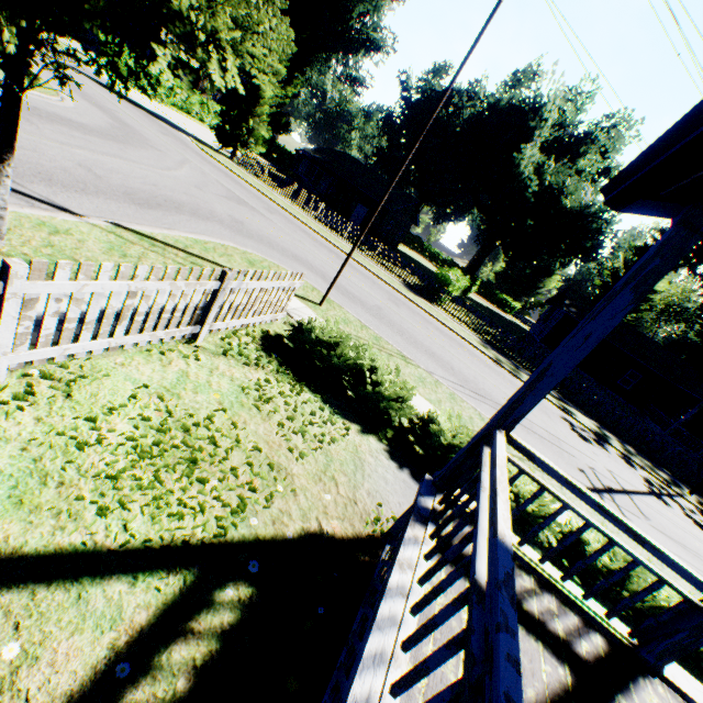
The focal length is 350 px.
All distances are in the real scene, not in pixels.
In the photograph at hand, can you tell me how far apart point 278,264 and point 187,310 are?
20.9 ft

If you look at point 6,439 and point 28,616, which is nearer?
point 28,616

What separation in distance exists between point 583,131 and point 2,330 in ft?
159

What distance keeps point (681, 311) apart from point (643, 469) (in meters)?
64.8

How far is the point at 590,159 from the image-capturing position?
37.3 m

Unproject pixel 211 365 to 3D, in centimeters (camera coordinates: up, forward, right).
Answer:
(-21, 531, -212)

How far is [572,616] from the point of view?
355 cm

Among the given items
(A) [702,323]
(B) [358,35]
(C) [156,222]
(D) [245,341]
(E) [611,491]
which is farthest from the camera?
(A) [702,323]

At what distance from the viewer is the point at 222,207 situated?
1334cm

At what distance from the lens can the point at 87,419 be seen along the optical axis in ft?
11.5

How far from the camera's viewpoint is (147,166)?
482 inches

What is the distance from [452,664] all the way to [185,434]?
10.8ft

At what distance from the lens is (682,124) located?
2.01 meters

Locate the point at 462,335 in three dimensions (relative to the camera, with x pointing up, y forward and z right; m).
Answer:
(0.85, 18.75, 5.95)

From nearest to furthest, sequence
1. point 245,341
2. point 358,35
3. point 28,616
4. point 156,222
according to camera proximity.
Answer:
point 28,616, point 245,341, point 156,222, point 358,35

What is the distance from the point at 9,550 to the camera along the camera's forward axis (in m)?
2.44

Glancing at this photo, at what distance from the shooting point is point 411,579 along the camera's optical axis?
273 cm

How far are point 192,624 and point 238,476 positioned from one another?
142 cm

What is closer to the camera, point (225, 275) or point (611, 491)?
point (225, 275)

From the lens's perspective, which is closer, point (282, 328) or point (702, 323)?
point (282, 328)

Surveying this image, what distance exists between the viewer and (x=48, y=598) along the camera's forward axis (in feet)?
7.74

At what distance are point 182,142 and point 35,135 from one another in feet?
45.5

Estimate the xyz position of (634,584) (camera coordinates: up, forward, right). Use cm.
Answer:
(-363, 546, 439)
